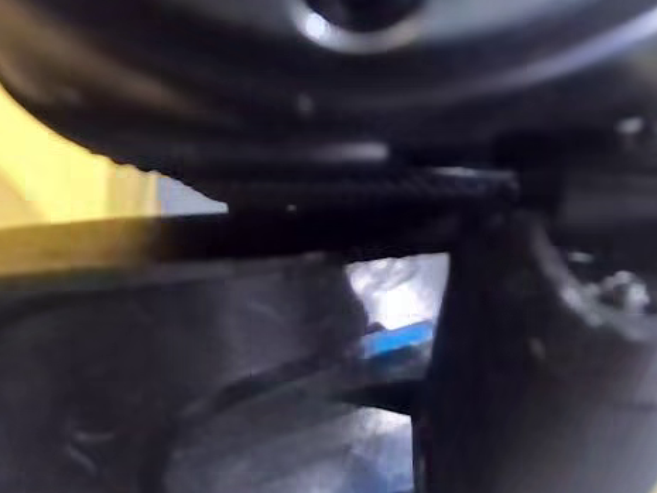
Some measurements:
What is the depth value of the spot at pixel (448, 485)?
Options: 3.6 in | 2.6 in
2.6 in

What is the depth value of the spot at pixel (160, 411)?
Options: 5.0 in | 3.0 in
3.0 in

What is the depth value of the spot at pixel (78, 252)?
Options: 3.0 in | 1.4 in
3.0 in

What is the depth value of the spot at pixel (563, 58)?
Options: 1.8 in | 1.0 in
1.8 in

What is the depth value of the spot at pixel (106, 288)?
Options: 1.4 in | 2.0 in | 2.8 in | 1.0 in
2.8 in

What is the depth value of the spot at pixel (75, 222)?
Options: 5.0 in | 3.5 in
3.5 in

